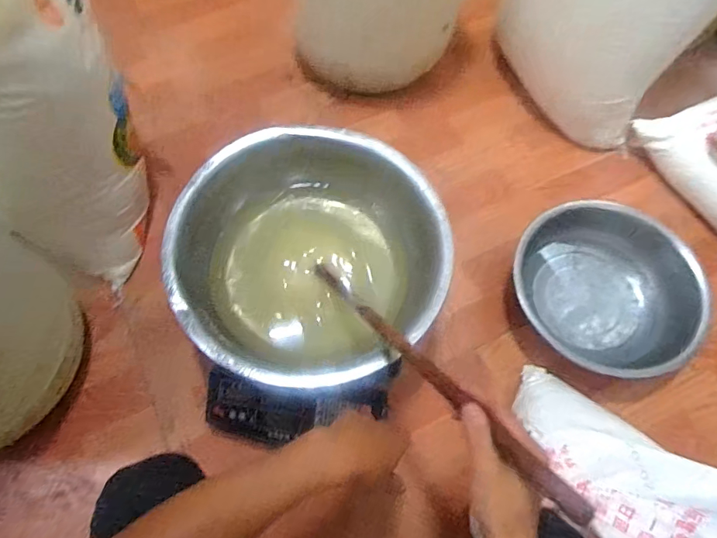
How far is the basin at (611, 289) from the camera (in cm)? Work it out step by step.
Edges: (513, 289), (710, 289)
True size ~ 38.2 cm
Size in pixels = 710 - 513 = 197 px
Focal length ~ 470 px
Depth = focal length * true size / size in pixels = 470 * 38.2 / 197 = 91.1 cm
